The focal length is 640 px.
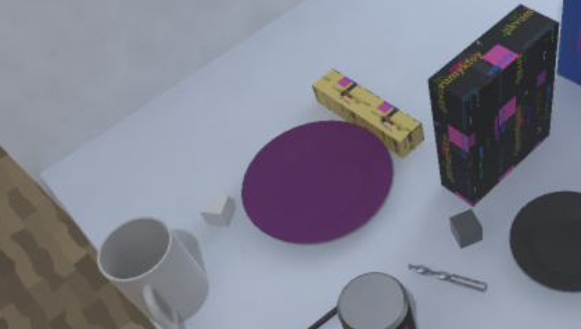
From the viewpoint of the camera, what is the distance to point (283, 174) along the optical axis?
921mm

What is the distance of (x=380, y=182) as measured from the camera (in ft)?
2.803

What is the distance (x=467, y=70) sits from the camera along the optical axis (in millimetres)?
690

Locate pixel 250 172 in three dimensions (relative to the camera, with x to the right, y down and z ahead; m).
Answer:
(-0.054, 0.012, 0.923)

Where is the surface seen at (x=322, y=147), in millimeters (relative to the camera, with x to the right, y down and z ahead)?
(47, -24, 932)

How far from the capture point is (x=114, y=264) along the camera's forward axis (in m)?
0.796

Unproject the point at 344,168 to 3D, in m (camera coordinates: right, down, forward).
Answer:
(0.076, 0.006, 0.899)

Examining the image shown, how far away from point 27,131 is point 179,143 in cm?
20.7

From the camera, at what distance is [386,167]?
866mm

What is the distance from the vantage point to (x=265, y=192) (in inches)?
35.52

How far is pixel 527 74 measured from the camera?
716mm

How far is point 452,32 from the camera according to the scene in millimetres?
1024

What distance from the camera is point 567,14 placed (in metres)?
0.822
